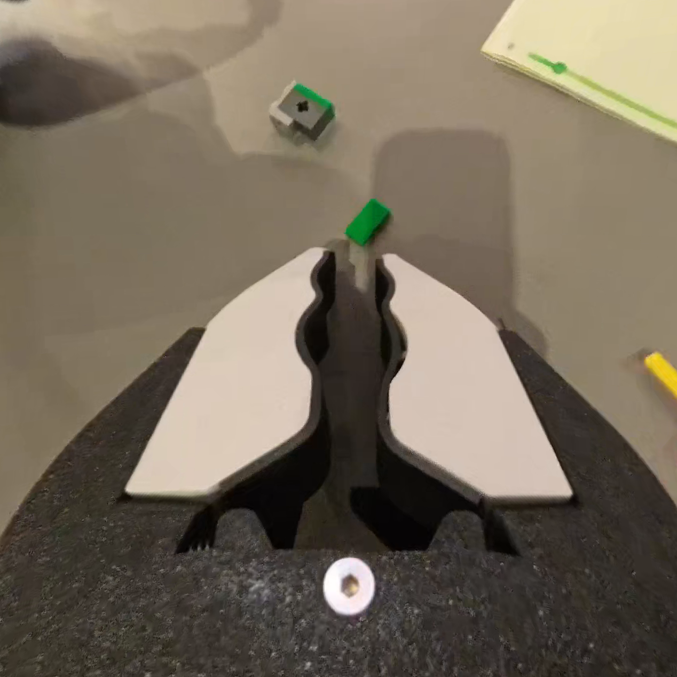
- Which is the far one, the spot at (50, 116) or the spot at (298, 106)? Format: JSON
- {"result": "spot at (50, 116)"}
- Say the depth of the spot at (294, 324). Report lengths in cm. Format: JSON
- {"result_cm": 9.6}
- How far do you reckon the spot at (94, 205) is from the spot at (50, 116)? Report lengths in cm. Format: JSON
- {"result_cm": 4.7}
